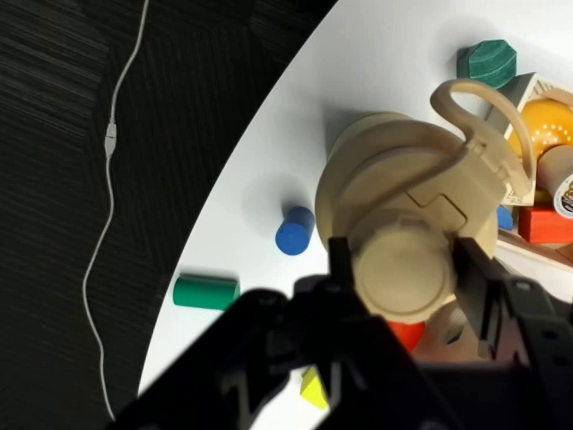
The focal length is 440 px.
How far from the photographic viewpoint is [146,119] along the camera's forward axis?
122.6cm

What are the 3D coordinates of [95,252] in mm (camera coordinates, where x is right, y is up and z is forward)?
(-563, -110, 1344)

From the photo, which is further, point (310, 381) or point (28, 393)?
point (28, 393)

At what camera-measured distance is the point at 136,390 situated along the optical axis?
1451mm

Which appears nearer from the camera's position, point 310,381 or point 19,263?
point 310,381

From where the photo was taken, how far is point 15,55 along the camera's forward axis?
122.4cm

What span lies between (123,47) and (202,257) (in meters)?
0.937

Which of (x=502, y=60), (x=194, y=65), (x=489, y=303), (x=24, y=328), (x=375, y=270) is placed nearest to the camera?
(x=489, y=303)

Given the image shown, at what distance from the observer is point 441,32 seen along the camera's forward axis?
36.8 centimetres

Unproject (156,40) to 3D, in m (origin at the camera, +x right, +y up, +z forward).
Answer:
(-0.336, 0.452, 1.168)

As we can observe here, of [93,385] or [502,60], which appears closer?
[502,60]

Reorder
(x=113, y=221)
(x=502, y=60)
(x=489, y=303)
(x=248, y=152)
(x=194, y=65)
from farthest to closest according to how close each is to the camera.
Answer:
(x=113, y=221) > (x=194, y=65) > (x=248, y=152) > (x=502, y=60) > (x=489, y=303)

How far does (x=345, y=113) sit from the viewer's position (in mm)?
396

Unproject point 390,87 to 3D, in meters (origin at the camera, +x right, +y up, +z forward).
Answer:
(0.093, 0.114, 0.385)

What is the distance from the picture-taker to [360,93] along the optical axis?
39.0cm

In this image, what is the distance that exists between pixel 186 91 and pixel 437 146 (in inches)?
42.93

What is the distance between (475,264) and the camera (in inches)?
5.43

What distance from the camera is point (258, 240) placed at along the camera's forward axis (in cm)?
43.8

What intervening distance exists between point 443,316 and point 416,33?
0.270m

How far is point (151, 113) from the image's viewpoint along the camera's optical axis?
1220 mm

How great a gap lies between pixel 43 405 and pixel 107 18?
1239 millimetres

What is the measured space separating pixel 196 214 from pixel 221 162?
171 mm
